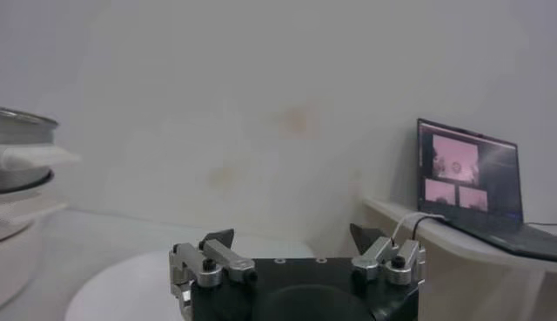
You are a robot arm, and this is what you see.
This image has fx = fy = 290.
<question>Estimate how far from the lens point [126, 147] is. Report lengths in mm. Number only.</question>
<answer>676</answer>
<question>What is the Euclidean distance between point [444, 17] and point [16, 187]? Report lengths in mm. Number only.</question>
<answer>1034</answer>
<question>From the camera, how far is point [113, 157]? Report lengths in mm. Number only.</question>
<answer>671</answer>
